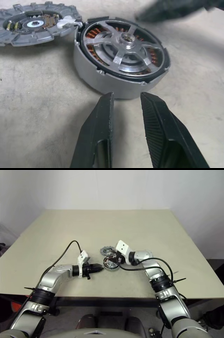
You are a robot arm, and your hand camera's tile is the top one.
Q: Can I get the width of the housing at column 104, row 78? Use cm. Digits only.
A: 8.3
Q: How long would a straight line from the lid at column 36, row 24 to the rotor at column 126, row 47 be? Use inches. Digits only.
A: 3.4
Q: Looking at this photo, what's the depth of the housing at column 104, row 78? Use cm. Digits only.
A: 10.0
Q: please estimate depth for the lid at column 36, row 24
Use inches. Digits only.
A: 5.0
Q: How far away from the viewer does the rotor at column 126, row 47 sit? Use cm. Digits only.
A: 11.7
